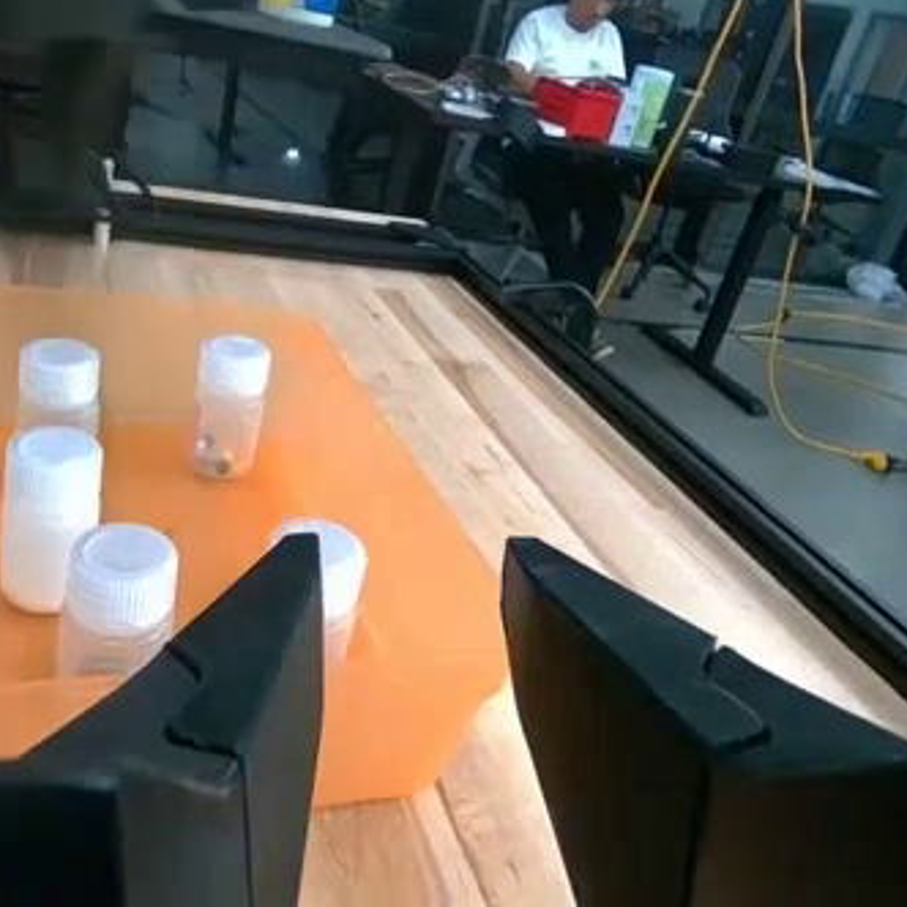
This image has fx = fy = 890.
On the screen, to get to the cap at (121, 591), which vertical direction does the translucent bottle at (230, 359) need to take?
Answer:
down
From the camera's viewpoint, does the translucent bottle sit closer or farther than the cap at (121, 591)?
Answer:
farther
Is the cap at (121, 591) too wide for a 5 cm grip?
Answer:
no
